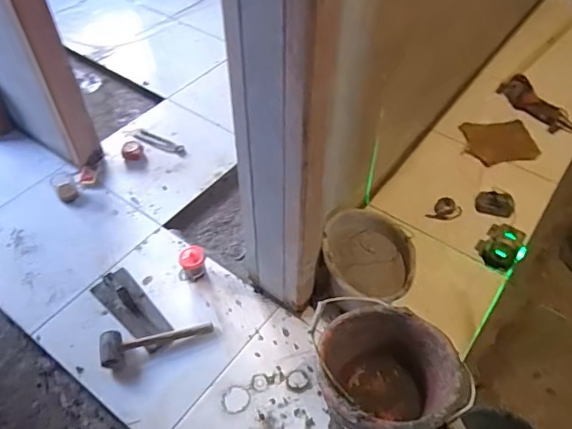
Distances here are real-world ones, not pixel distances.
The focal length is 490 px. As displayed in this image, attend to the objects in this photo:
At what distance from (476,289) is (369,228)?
43.2cm

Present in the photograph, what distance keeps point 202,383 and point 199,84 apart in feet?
4.55

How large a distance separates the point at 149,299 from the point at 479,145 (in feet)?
4.33

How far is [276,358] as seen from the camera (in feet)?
4.45

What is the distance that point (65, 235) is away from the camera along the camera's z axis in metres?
1.70

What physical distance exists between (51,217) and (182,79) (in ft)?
3.35

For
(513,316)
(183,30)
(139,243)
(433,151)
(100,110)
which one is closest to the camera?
(513,316)

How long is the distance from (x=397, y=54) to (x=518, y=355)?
90.0 centimetres

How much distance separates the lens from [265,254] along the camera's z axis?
126.2 cm

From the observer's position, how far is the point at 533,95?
6.590 ft

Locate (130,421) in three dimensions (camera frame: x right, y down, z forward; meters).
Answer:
(-0.396, 0.528, 1.257)

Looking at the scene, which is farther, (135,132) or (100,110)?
(100,110)

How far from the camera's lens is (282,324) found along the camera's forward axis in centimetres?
142.9

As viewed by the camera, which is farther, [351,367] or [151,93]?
[151,93]

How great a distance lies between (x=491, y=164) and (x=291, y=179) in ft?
3.54

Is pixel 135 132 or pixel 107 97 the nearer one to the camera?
pixel 135 132

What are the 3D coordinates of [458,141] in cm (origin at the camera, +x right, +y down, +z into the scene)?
(67.4, -28.7, 191.9)

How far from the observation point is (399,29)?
1.28 metres

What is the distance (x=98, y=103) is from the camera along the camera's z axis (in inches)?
90.59

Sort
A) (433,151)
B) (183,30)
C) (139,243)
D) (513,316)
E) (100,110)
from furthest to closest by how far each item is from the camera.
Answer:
(183,30)
(100,110)
(433,151)
(139,243)
(513,316)

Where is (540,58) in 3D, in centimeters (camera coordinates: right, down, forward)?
(122.1, -74.8, 235.6)

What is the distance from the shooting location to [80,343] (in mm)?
1412

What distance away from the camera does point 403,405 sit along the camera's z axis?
1.19 meters
